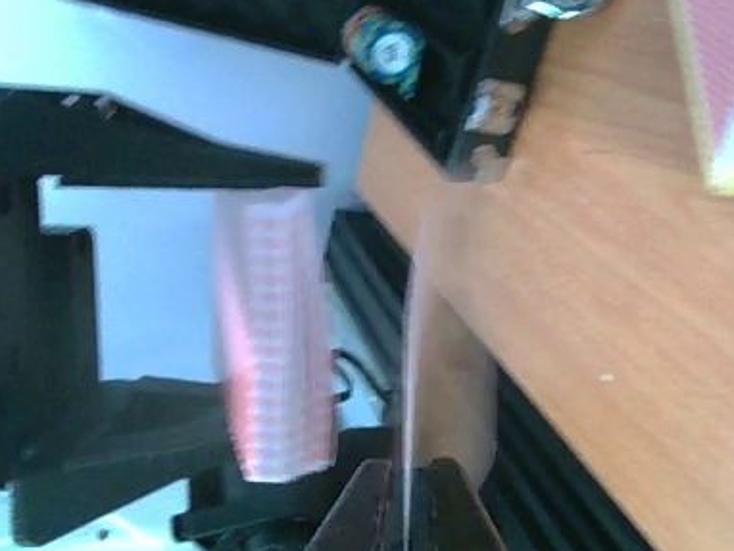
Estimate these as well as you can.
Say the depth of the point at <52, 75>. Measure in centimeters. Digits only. 57
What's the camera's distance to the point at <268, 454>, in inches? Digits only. 7
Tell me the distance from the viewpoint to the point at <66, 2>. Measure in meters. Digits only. 0.54
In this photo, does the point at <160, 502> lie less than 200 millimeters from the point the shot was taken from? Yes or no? no
